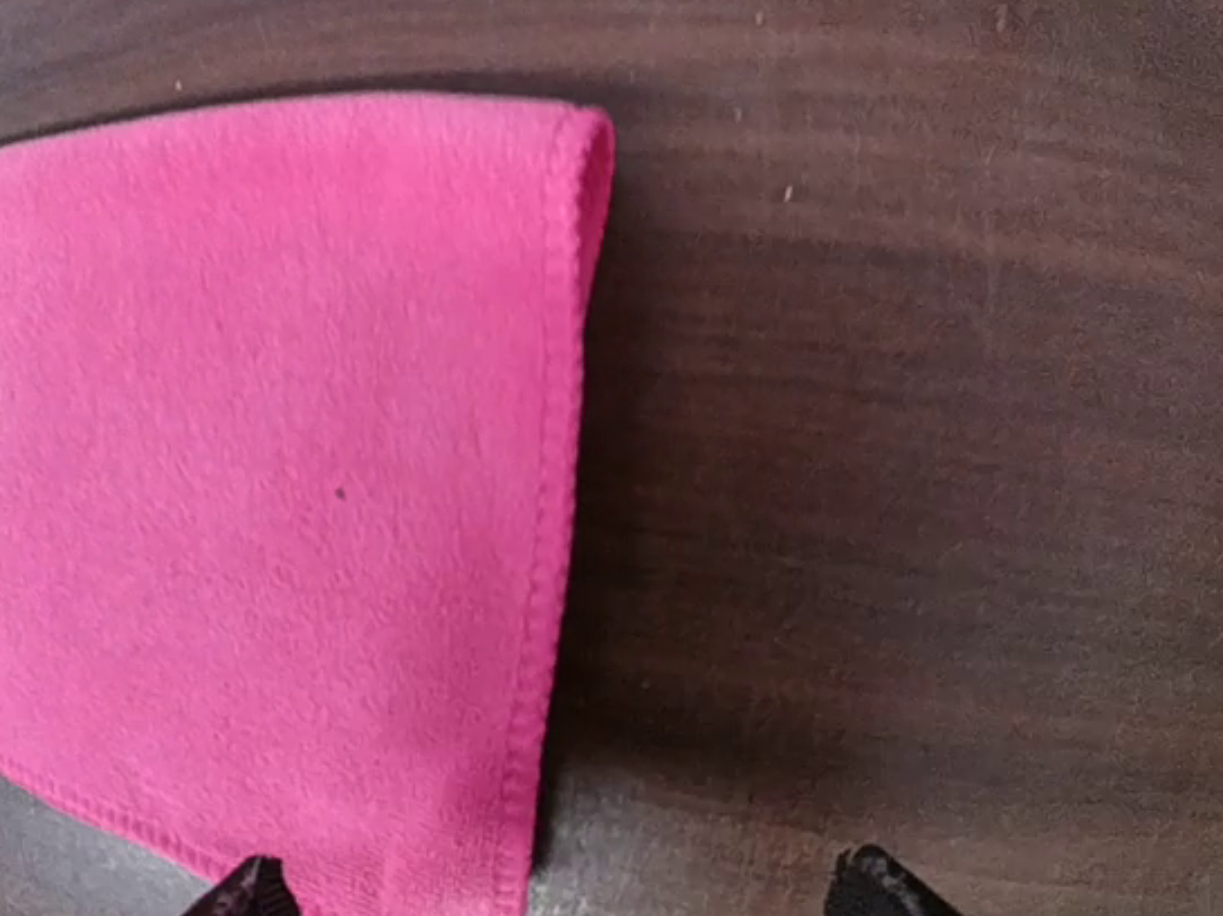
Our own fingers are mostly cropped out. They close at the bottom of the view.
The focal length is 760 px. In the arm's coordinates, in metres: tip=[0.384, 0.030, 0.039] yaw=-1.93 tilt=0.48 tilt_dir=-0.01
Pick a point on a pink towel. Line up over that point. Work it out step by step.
Pink towel: pixel (205, 396)
Going straight down, the gripper lands at: (594, 819)
Error right in the picture ≈ -0.068 m
Error up in the picture ≈ 0.075 m
Picture right, in the arm's axes = (cos(yaw), sin(yaw)) = (cos(-1.93), sin(-1.93)) = (-0.352, -0.936)
Picture up, in the arm's axes = (-sin(yaw), cos(yaw)) = (0.936, -0.352)
Move = error right * picture right + error up * picture up = -0.068 * (-0.352, -0.936) + 0.075 * (0.936, -0.352) = (0.094, 0.037) m
New position = tip + move = (0.384, 0.030) + (0.094, 0.037) = (0.478, 0.067) m
Distance to move = sqrt(0.094^2 + 0.037^2) = 0.101 m
Lined up before the move (within 0.02 m)? 0.101 >= 0.02, so no
